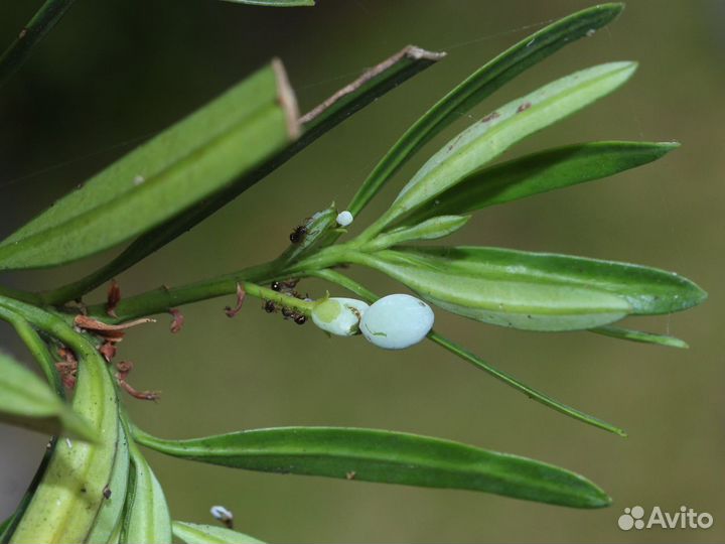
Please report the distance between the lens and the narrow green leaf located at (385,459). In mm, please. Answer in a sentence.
From where the picture was taken, the narrow green leaf located at (385,459) is about 129 millimetres away.
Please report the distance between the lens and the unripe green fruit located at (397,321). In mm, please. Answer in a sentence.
From where the picture was taken, the unripe green fruit located at (397,321) is about 123 millimetres away.
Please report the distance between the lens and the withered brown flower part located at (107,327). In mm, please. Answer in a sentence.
From where the picture was taken, the withered brown flower part located at (107,327) is about 130 millimetres away.
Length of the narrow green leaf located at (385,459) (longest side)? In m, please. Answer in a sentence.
In real life, the narrow green leaf located at (385,459) is about 0.059 metres long.
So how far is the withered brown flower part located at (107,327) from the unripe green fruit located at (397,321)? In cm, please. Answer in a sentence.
In the real scene, the withered brown flower part located at (107,327) and the unripe green fruit located at (397,321) are separated by 3.7 centimetres, point to point.
